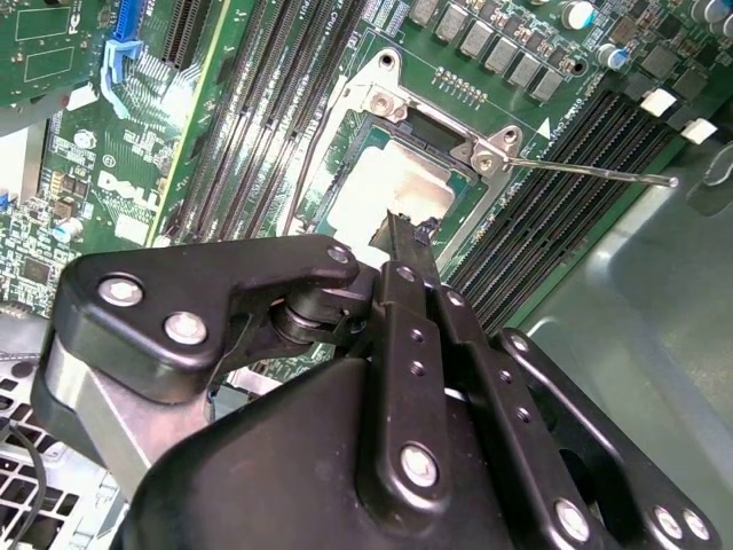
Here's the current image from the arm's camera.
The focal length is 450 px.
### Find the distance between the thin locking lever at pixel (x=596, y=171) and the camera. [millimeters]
Close to 132 millimeters.

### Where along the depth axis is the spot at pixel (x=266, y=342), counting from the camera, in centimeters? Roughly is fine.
I'd estimate 11 centimeters.

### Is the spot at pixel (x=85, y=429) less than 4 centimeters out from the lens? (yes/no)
No.

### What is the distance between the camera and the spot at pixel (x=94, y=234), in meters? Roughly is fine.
I'd say 0.20 meters.

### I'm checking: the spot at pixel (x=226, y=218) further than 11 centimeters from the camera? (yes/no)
Yes.

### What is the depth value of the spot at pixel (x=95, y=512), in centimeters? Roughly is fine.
23 centimeters or so.

